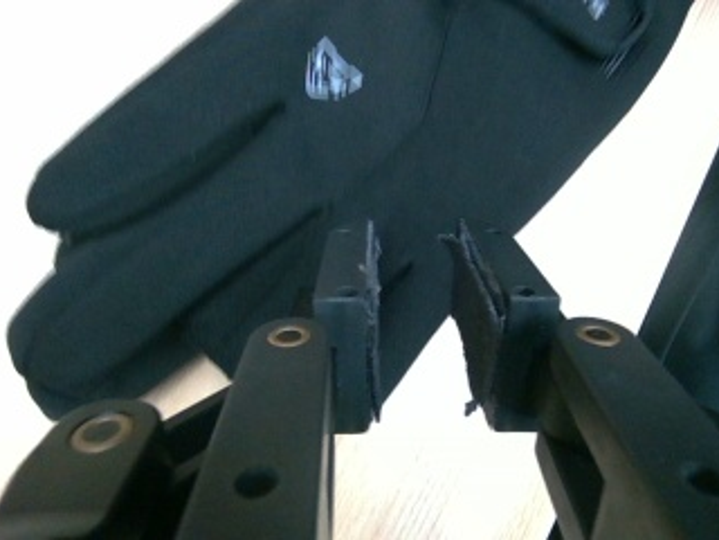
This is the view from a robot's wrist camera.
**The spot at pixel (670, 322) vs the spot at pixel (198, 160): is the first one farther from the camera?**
yes

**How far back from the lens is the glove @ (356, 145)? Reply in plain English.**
Relative to the camera, the glove @ (356, 145) sits at a depth of 0.132 m.

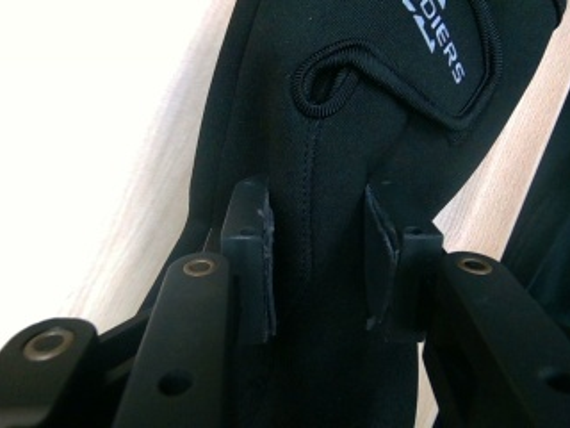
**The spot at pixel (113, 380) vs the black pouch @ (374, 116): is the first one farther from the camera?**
no

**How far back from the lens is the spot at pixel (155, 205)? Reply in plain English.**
Relative to the camera, the spot at pixel (155, 205) sits at a depth of 0.178 m.

